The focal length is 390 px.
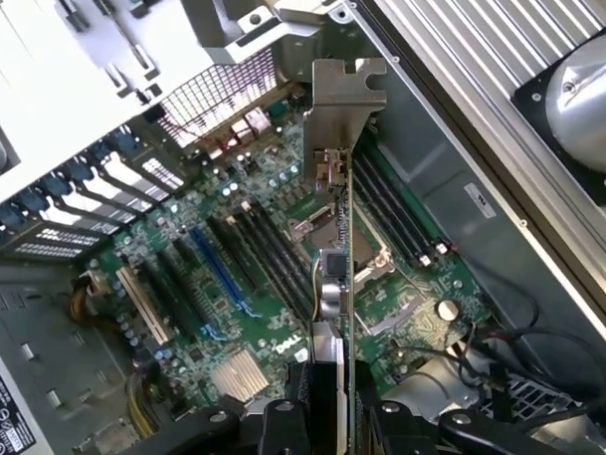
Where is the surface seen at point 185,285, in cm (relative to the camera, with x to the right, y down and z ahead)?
(-11.9, 5.8, 39.4)

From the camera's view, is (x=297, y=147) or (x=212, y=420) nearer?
(x=212, y=420)

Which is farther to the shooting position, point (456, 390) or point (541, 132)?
point (541, 132)

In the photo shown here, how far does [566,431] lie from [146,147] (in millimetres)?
386

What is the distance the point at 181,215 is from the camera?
40.9 cm

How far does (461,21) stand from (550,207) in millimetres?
238

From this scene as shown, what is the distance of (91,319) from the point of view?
0.351 metres

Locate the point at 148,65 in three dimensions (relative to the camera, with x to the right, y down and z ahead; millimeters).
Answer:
(-169, -178, 423)

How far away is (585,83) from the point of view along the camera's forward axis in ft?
1.282

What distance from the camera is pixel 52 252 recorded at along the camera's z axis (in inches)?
13.82

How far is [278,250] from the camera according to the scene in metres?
0.399

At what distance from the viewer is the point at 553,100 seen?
42.2 cm

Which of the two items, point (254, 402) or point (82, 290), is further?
point (254, 402)

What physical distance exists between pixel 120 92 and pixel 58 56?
0.366 feet

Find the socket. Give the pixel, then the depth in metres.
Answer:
[377,253], 0.399 metres

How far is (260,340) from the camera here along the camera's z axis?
38.9cm

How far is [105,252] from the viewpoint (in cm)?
40.4

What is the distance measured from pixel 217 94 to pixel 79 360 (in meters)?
0.250
